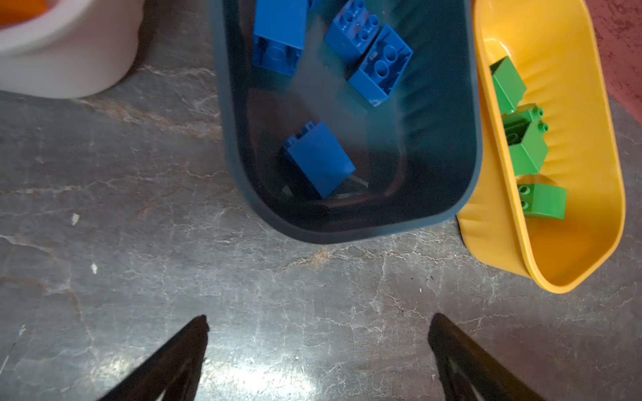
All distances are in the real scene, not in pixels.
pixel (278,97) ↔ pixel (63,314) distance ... 0.18m.
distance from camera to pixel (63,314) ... 0.13m.
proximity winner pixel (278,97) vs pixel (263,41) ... Pixel (263,41).
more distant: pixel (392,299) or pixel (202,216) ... Pixel (392,299).
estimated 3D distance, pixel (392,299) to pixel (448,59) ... 0.19m.
